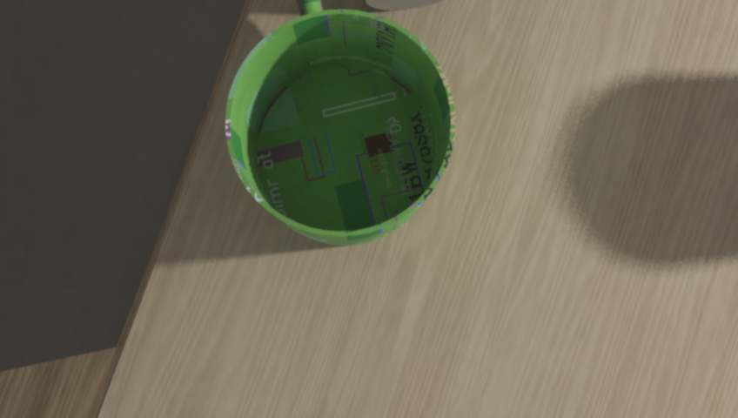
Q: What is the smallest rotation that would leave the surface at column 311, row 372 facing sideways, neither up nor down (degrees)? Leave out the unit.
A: 90
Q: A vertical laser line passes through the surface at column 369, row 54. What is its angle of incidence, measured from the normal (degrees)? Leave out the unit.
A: 89
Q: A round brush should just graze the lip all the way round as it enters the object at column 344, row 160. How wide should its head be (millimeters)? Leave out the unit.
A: 88
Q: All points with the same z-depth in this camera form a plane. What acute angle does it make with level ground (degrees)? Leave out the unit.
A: 6
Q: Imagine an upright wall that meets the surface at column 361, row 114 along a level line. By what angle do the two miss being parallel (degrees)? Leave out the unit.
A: 90
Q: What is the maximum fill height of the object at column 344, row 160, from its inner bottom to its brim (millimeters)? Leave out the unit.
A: 76
